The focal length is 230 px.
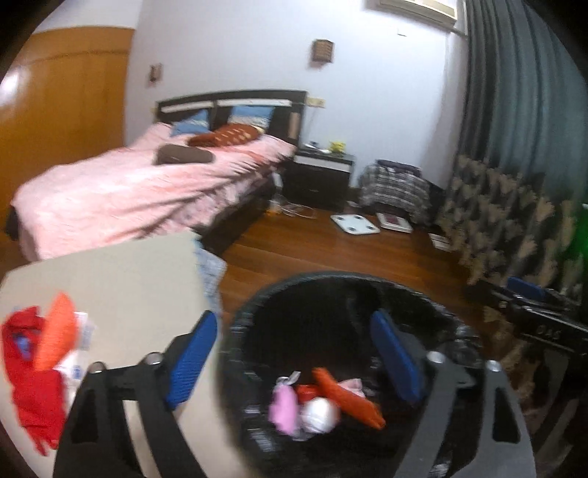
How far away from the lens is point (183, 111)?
6.578 feet

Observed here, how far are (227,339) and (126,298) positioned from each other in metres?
0.191

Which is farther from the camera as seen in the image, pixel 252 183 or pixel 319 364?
pixel 252 183

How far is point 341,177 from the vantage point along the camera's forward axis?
1708 millimetres

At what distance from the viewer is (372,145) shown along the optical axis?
1.827 meters

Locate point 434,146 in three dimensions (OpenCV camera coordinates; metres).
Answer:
(1.325, -0.974, 1.654)

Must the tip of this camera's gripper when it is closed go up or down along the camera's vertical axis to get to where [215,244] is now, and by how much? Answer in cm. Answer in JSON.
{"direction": "up", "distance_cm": 6.3}

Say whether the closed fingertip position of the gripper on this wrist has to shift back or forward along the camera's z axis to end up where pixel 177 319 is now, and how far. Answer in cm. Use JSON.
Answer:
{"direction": "forward", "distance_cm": 12.6}

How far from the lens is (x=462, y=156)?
4.375 feet

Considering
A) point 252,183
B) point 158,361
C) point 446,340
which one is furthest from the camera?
point 252,183

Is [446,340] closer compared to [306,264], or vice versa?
[446,340]

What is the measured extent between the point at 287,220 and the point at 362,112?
1.228 m

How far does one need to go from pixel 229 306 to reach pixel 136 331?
712 mm

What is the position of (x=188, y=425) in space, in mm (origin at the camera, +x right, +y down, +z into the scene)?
(-100, 165, 146)

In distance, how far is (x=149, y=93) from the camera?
1.987m

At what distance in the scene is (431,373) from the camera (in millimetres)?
69

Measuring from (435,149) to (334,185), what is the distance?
109.6 centimetres

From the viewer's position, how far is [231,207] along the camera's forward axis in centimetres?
116.7

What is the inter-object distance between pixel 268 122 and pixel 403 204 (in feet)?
4.642

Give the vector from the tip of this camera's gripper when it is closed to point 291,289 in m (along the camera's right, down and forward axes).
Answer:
(-0.004, 0.022, 0.192)

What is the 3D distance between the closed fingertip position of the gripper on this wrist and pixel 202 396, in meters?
0.151

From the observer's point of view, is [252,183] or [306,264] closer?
[306,264]

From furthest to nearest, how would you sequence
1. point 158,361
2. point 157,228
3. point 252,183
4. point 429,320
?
1. point 252,183
2. point 157,228
3. point 429,320
4. point 158,361

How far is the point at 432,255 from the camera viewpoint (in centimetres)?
145.4

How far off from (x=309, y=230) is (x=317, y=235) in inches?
3.02

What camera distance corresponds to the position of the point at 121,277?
29.7 cm

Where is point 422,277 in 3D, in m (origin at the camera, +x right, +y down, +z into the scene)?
(0.787, 0.168, 1.218)
